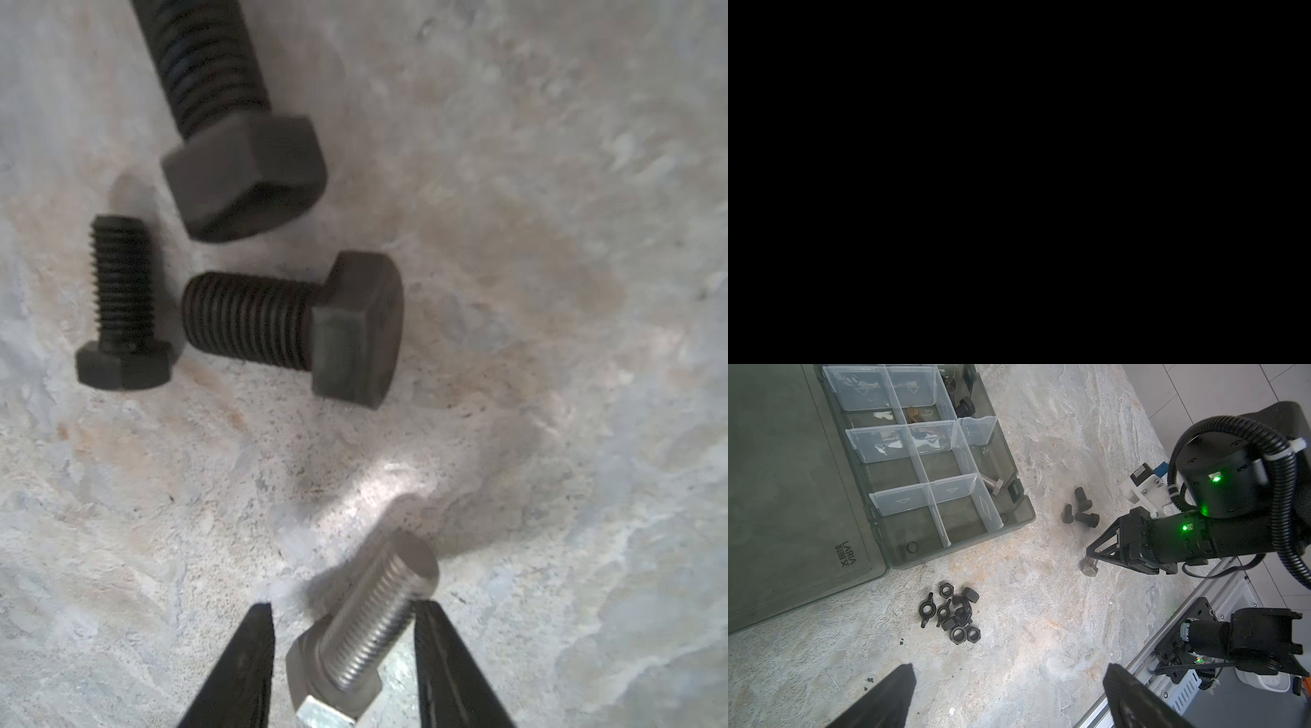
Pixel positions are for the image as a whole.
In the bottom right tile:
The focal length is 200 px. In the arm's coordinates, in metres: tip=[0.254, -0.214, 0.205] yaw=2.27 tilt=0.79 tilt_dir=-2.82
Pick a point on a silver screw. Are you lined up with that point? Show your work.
Silver screw: at (993, 483)
Where the gripper would land if it went straight down: (956, 635)
Gap right in the picture ≈ 0.042 m
Gap up in the picture ≈ 0.213 m
Picture right, in the arm's axes = (cos(yaw), sin(yaw)) = (cos(2.27), sin(2.27)) = (-0.644, 0.765)
Picture up, in the arm's axes = (-sin(yaw), cos(yaw)) = (-0.765, -0.644)
Move = gap right × picture right + gap up × picture up = 0.042 × (-0.644, 0.765) + 0.213 × (-0.765, -0.644) = (-0.190, -0.105) m
Goal = tip + move = (0.254, -0.214) + (-0.190, -0.105) = (0.064, -0.319) m
Length of the move = √((-0.190)² + (-0.105)²) = 0.217 m
Lined up (within 0.02 m)? 0.217 ≥ 0.02, so no
